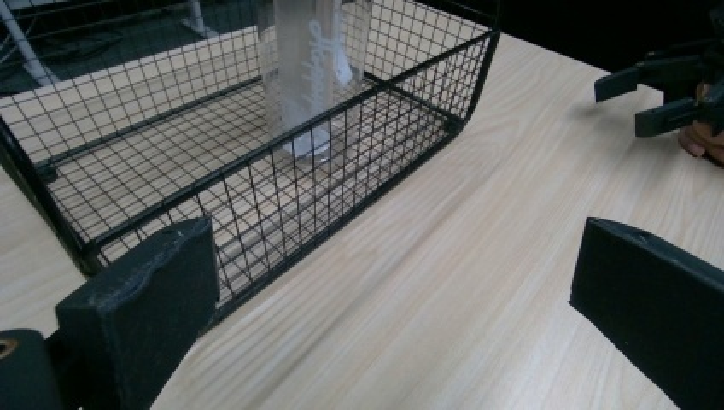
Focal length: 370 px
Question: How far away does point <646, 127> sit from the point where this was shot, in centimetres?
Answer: Approximately 31.4 centimetres

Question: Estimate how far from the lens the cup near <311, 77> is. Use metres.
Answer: Approximately 0.240 metres

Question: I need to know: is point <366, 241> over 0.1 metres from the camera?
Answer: Yep

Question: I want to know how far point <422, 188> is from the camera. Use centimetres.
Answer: Approximately 31.3 centimetres

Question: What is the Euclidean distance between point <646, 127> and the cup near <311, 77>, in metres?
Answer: Approximately 0.286 metres

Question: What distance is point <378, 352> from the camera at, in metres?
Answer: Approximately 0.215 metres

